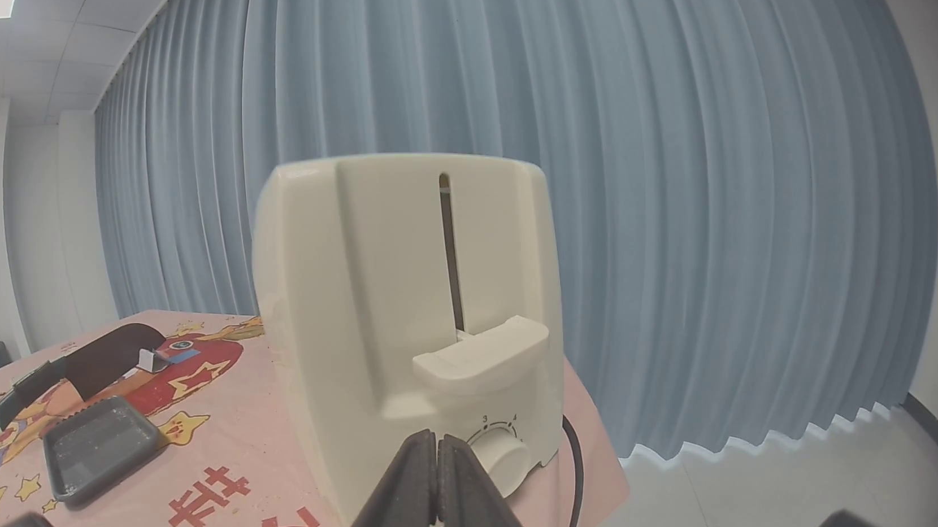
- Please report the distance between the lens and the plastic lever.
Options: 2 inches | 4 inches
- 4 inches
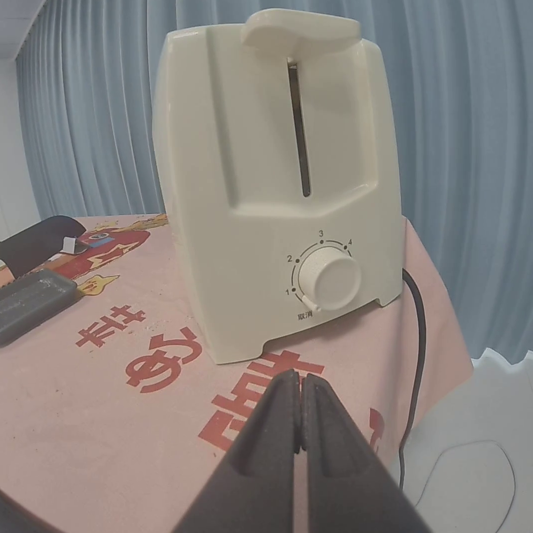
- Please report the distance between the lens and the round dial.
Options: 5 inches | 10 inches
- 5 inches
